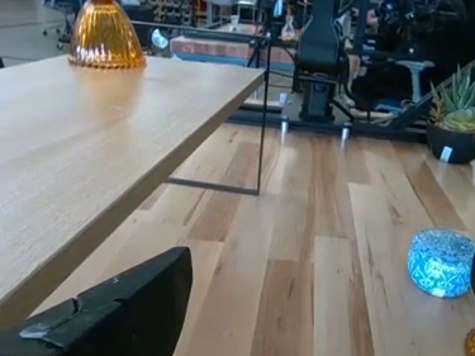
**you need to point at the amber flask-shaped holder @ (107, 48) - up or down in your camera picture?**
up

**The amber flask-shaped holder @ (107, 48) sits on which side of the fingers, left or right?**
left

**tcp to the amber flask-shaped holder @ (107, 48) along the approach axis, how far**
299mm

